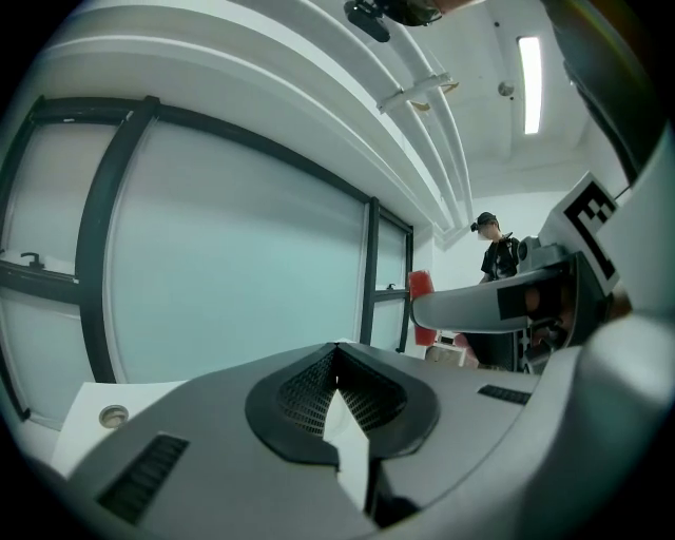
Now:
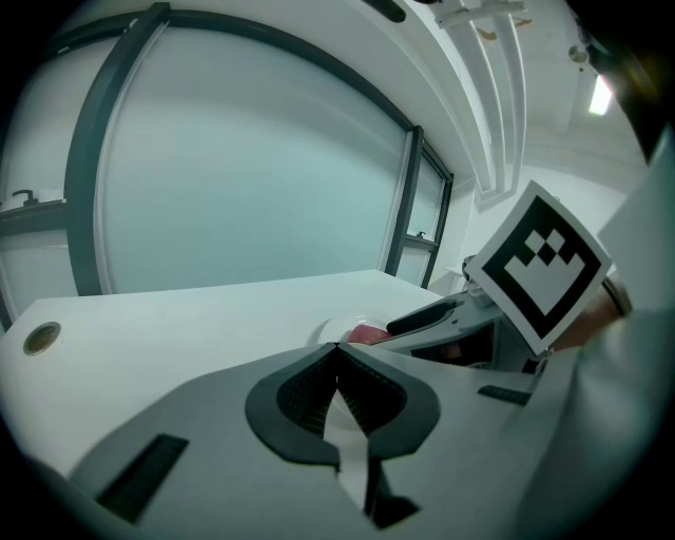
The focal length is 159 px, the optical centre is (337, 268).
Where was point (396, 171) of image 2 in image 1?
[358, 239]
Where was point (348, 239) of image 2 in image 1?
[323, 307]
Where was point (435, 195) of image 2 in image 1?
[398, 248]
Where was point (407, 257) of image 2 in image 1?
[380, 310]
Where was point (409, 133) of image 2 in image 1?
[367, 204]
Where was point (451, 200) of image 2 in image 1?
[415, 249]
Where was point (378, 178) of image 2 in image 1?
[342, 250]
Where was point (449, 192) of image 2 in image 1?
[411, 242]
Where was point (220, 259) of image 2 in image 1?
[215, 338]
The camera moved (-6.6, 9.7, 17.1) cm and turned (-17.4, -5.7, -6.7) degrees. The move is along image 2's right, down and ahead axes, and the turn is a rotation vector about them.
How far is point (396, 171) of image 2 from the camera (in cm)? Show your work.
In image 1: (358, 239)
Lens distortion: too large to triangulate
Estimated depth ~ 99.4 cm
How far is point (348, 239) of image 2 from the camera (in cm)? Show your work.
In image 1: (323, 307)
Lens distortion: small
Without the rotation = (323, 307) rotated by (17.4, 5.7, 6.7) degrees = (338, 257)
Parallax in y = 257 - 239 = 18 px
Pixels from centre = 257 - 268 = -11 px
Depth = (focal length * move down - pixels from centre * move ahead) / parallax = (159 * 9.7 - (-11) * 17.1) / 18 = (1542.3 - (-188.1)) / 18 = 1730.4 / 18 = 96.1 cm
